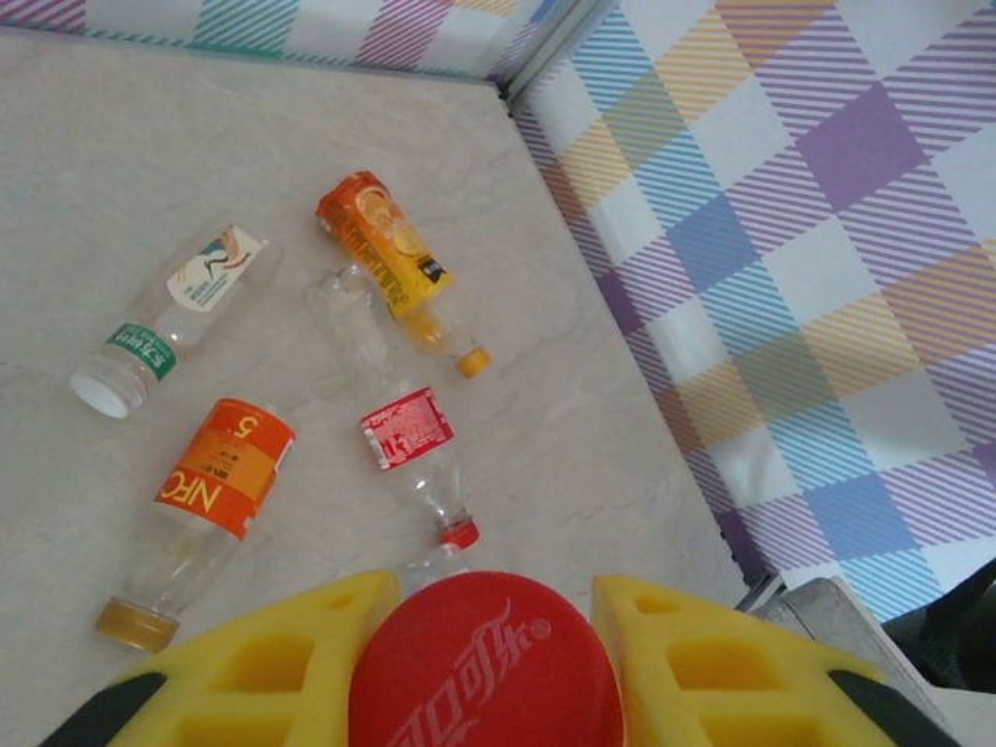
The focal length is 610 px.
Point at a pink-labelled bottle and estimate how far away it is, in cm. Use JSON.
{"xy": [406, 428], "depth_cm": 46.4}
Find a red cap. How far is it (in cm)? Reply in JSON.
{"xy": [486, 662], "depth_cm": 6.9}
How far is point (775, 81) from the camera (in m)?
0.631
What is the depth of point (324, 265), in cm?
54.0
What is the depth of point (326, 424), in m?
0.484
